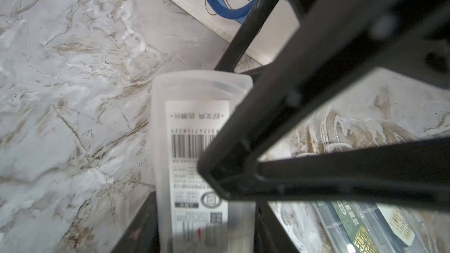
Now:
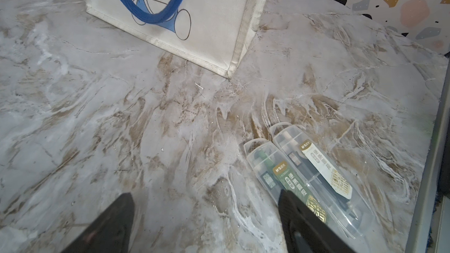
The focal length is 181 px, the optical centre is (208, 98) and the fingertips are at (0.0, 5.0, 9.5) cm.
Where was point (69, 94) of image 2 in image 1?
[144, 70]
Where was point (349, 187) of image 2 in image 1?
[411, 232]
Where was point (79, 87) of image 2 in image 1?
[152, 65]
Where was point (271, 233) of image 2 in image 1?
[311, 249]
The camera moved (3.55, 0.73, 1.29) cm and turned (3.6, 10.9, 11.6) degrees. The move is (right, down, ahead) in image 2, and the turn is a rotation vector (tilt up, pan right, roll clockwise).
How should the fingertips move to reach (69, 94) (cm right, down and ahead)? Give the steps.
Same point in image 1: (144, 70)
Lens distortion: small
Without the rotation = (144, 70) rotated by (-3.6, -10.9, -11.6) degrees = (99, 98)
Shift in x = 99 - 69 = 30 px
Pixels from centre = 99 - 208 = -109 px
Depth = (focal length · move right - pixels from centre · move ahead) / shift = (181 · 3.55 - (-109) · 1.29) / 30 = (642.55 - (-140.61)) / 30 = 783.16 / 30 = 26.1 cm
Right of the camera = (x - centre x) · depth / focal length = (69 - 208) · 26.1 / 181 = -20.0 cm
Down from the camera = (y - centre y) · depth / focal length = (94 - 98) · 26.1 / 181 = -0.6 cm
From the fingertips = (right, down, depth) - fingertips = (-20.0, -0.6, 26.1) - (0.0, 5.0, 9.5) = (-20.0, -5.6, 16.6) cm
Is that point where the fingertips would close? no
